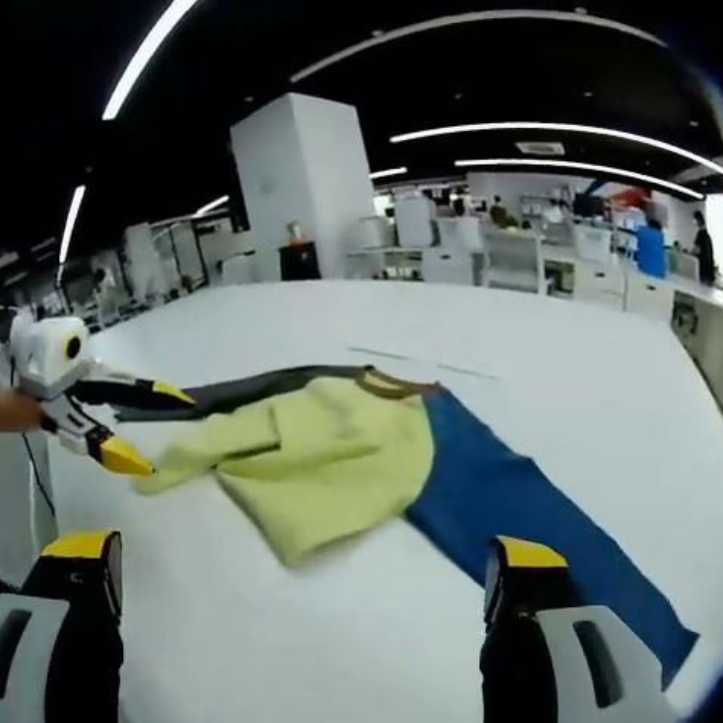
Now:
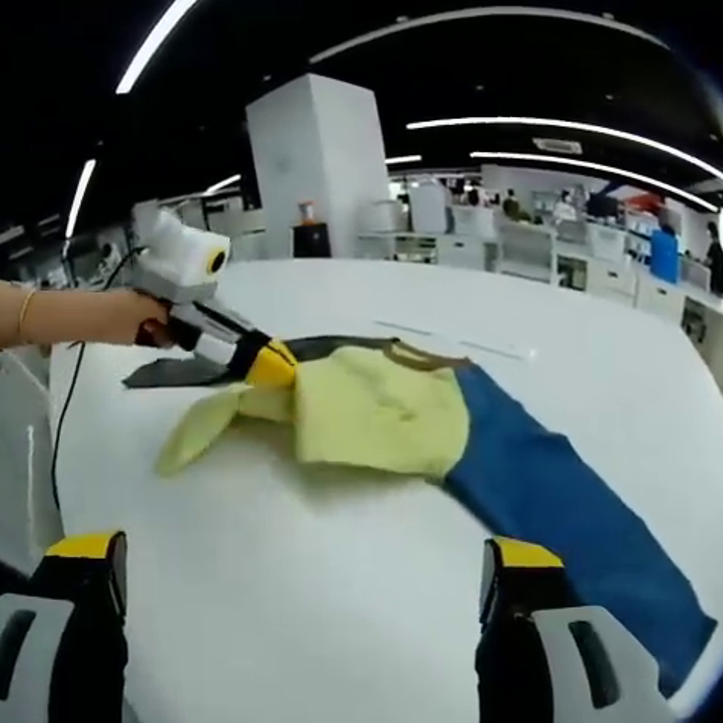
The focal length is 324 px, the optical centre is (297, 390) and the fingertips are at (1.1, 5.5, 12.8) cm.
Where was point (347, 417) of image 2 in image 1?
[317, 451]
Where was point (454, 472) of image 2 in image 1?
[416, 503]
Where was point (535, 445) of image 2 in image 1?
[500, 470]
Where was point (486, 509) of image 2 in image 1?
[448, 539]
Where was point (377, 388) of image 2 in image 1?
[347, 419]
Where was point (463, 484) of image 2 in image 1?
[426, 515]
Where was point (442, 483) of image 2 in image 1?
[404, 514]
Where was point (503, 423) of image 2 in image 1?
[468, 450]
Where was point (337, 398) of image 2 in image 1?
[307, 431]
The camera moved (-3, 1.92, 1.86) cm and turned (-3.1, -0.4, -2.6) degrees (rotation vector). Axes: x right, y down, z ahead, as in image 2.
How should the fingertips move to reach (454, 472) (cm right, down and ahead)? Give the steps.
In image 1: (416, 503)
Lens distortion: too large to triangulate
Depth by eye ≈ 23.4 cm
Right of the camera ≈ 12.7 cm
Down from the camera ≈ 6.6 cm
Offset = (right, down, depth) - fingertips = (12.7, 6.6, 23.4) - (1.1, 5.5, 12.8) = (11.6, 1.1, 10.6) cm
Between the fingers? no
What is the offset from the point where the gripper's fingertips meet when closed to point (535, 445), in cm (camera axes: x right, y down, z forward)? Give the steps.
In image 1: (500, 470)
Lens distortion: too large to triangulate
Depth by eye ≈ 23.6 cm
Right of the camera ≈ 21.9 cm
Down from the camera ≈ 5.0 cm
Offset = (right, down, depth) - fingertips = (21.9, 5.0, 23.6) - (1.1, 5.5, 12.8) = (20.8, -0.5, 10.8) cm
Between the fingers? no
